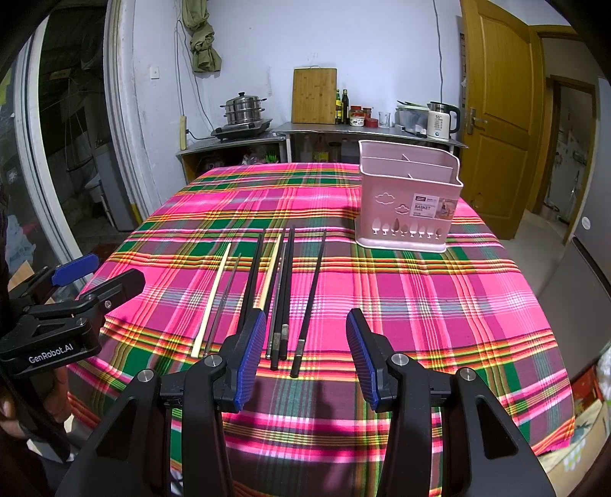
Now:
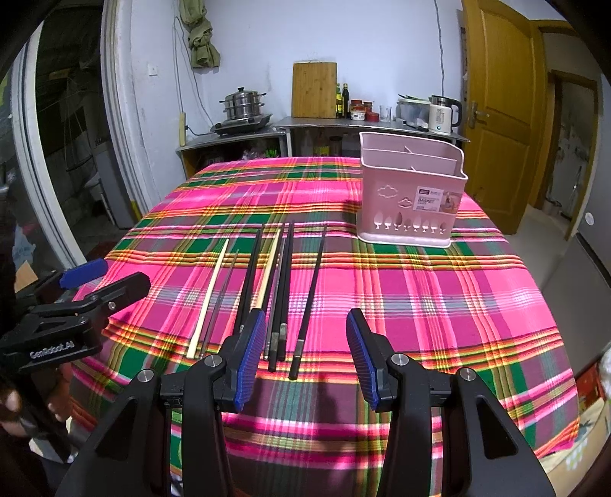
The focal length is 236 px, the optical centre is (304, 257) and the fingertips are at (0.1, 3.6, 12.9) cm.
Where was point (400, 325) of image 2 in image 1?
[397, 326]
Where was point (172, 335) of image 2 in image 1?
[176, 335]
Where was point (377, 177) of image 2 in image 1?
[376, 184]
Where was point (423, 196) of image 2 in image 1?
[420, 203]
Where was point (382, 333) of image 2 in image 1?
[381, 333]
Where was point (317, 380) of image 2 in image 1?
[317, 378]
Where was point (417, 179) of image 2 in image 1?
[414, 186]
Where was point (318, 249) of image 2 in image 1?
[318, 253]
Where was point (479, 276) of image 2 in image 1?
[474, 280]
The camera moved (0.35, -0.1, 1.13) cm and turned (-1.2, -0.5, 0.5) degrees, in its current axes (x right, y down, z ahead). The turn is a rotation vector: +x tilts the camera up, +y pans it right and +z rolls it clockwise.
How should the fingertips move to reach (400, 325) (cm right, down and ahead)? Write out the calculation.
Match in image 1: (397, 326)
Lens distortion: small
Without the rotation = (397, 326) rotated by (1.2, 0.5, -0.5) degrees = (399, 320)
Parallax in y = 320 − 325 = -5 px, too small to triangulate
Depth ≈ 21.8 cm
Right of the camera ≈ 9.8 cm
Down from the camera ≈ 6.9 cm
Offset = (right, down, depth) − fingertips = (9.8, 6.9, 21.8) − (0.1, 3.6, 12.9) = (9.7, 3.3, 8.9) cm
If I closed now, would that point be between the fingertips? no
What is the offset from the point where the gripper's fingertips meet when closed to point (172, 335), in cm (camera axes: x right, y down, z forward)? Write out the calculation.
Match in image 1: (176, 335)
Lens distortion: too large to triangulate
Depth ≈ 22.1 cm
Right of the camera ≈ -14.6 cm
Down from the camera ≈ 8.7 cm
Offset = (right, down, depth) − fingertips = (-14.6, 8.7, 22.1) − (0.1, 3.6, 12.9) = (-14.7, 5.1, 9.2) cm
If I closed now, would that point be between the fingertips? no
